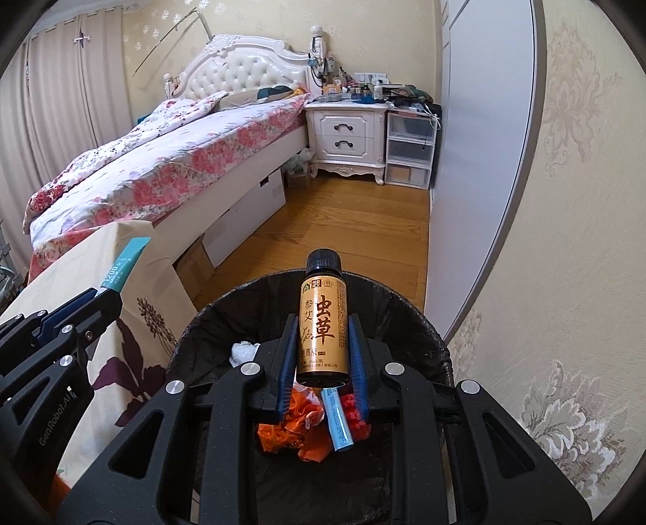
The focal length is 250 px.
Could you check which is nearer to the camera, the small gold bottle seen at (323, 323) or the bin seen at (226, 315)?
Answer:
the small gold bottle
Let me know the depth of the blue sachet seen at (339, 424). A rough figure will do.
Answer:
17 cm or so.
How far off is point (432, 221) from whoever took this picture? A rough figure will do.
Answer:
Looks like 124 cm.
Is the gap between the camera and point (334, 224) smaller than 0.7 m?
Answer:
No
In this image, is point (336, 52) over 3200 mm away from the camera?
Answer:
No
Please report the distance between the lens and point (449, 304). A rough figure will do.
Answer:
It's about 51 cm away.
